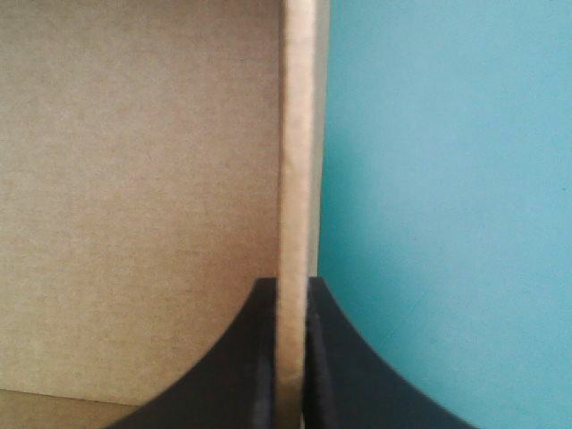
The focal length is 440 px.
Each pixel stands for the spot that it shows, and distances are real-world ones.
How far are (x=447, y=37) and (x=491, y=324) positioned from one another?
0.18m

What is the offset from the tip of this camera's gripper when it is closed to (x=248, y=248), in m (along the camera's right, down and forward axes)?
(-0.016, -0.011, 0.053)

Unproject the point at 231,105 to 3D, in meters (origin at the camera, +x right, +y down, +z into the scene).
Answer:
(-0.020, -0.033, 0.165)

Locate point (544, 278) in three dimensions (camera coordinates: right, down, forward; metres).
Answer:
(0.153, 0.050, 0.263)

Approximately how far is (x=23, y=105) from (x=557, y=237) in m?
0.28

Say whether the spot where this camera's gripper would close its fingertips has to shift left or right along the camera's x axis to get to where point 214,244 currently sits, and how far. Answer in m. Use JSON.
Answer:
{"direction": "left", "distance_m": 0.030}

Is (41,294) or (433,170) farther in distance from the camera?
(433,170)

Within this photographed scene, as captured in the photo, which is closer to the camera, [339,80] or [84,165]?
[84,165]

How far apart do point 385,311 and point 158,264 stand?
0.16 metres

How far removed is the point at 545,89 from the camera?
0.27 meters

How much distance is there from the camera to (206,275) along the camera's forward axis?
178 mm

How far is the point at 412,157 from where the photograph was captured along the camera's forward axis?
28.3 cm

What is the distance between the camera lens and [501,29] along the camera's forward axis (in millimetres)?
273

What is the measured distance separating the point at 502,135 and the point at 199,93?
19.7 cm

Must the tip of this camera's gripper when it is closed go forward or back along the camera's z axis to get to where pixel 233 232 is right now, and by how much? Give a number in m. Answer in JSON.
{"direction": "forward", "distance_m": 0.052}

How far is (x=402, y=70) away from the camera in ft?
0.94

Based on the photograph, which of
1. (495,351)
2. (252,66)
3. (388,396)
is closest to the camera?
(388,396)

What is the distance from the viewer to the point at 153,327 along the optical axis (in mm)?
184

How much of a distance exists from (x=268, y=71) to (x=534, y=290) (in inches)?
8.28

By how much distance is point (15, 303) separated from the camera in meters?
0.19

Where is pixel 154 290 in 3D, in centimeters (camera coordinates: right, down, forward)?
(-5.3, 3.9, 18.1)

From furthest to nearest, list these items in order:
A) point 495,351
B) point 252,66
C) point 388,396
point 495,351
point 252,66
point 388,396

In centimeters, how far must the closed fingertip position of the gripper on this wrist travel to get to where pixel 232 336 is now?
3.7

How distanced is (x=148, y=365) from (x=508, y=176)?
22.6cm

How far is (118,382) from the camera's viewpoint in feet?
0.63

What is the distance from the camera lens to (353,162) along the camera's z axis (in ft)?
0.95

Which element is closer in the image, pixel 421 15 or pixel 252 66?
pixel 252 66
